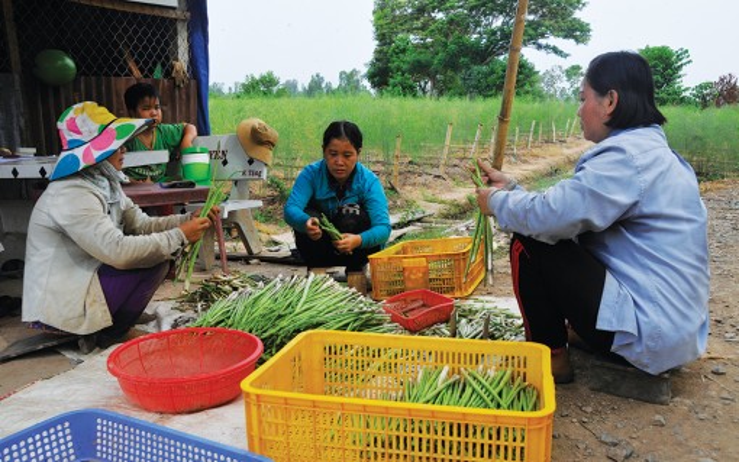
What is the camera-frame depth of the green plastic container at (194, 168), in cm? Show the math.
Opposite edges: (197, 146), (197, 185)
Actual size across the line of sight ≈ 26.3 cm
Size in pixels = 185 − 146 = 39 px
Focal length ≈ 620 px
Depth = focal length × actual size / size in pixels = 620 × 26.3 / 39 = 418.1 cm
